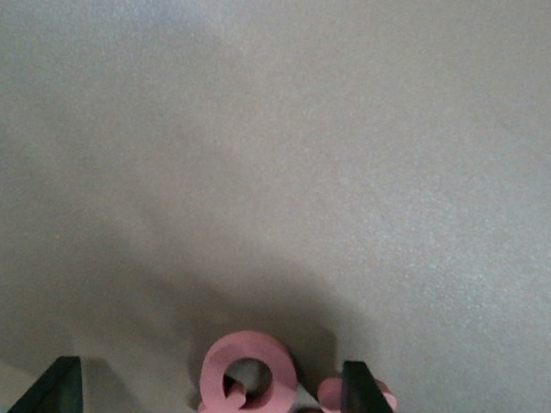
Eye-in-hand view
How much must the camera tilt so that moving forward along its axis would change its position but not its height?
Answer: 81 deg.
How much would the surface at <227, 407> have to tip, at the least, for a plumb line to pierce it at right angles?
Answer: 2 deg.
